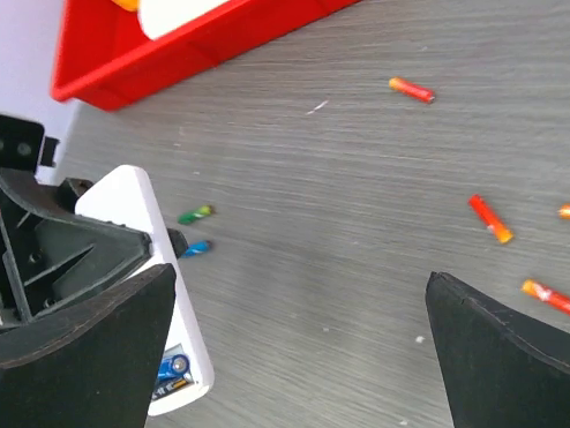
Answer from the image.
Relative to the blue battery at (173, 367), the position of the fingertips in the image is higher.
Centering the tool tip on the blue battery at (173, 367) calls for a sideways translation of 62 mm left.
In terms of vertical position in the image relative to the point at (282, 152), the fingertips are further down.
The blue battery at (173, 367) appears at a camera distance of 218 mm.
